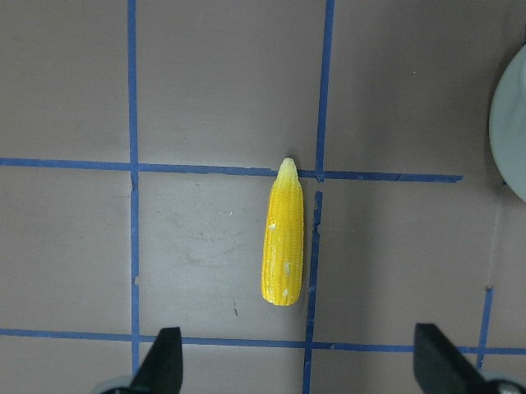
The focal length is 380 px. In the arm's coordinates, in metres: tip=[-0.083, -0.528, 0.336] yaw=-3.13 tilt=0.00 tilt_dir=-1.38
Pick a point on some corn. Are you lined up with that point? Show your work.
Corn: at (282, 266)
Spot straight below the gripper: (277, 219)
Offset right in the image ~ 0.003 m
Offset up in the image ~ -0.056 m
Image right, in the arm's axes = (cos(yaw), sin(yaw)) = (cos(-3.13), sin(-3.13)) = (-1.000, -0.012)
Image up, in the arm's axes = (-sin(yaw), cos(yaw)) = (0.012, -1.000)
Move = offset right * image right + offset up * image up = 0.003 * (-1.000, -0.012) + (-0.056) * (0.012, -1.000) = (-0.004, 0.056) m
Target = tip + move = (-0.083, -0.528) + (-0.004, 0.056) = (-0.087, -0.472) m
Length of the move = sqrt((-0.004)**2 + 0.056**2) = 0.056 m
Lined up (within 0.02 m)? 0.056 >= 0.02, so no
